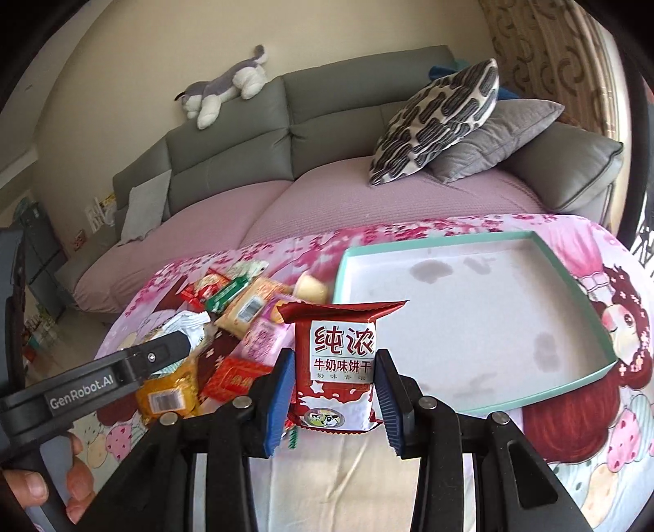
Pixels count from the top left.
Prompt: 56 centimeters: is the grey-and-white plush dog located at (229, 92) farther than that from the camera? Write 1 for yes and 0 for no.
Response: 1

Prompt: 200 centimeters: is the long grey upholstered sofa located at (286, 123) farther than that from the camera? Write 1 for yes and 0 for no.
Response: 0

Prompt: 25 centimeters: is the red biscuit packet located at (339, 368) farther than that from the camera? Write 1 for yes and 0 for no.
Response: 0

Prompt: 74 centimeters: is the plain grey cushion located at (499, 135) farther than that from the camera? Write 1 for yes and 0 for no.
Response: 0

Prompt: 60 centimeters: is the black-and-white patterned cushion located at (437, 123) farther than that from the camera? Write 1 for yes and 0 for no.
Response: 0

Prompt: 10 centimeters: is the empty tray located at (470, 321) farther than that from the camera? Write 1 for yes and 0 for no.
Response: 1

